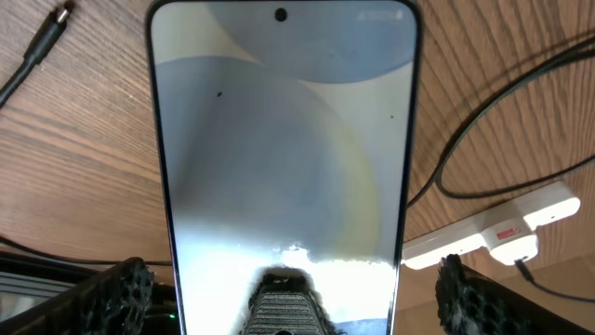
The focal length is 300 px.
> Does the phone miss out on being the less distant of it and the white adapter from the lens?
No
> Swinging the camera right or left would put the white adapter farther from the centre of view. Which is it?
Left
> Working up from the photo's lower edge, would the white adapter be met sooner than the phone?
Yes
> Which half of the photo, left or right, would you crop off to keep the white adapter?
Left
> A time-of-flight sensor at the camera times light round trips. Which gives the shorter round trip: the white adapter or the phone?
The phone
